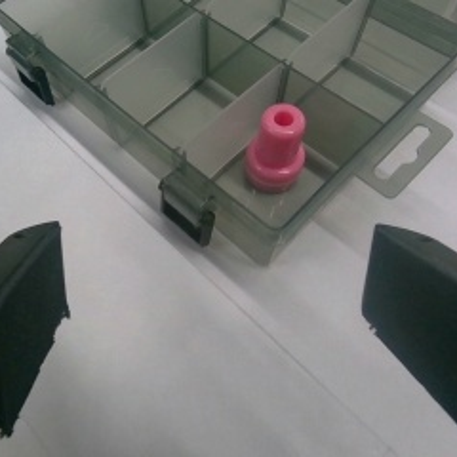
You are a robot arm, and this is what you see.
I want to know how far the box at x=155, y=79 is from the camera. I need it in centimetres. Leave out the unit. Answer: 19.8
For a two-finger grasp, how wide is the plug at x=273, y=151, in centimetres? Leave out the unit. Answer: 2.5
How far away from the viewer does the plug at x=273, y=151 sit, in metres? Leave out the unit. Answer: 0.171
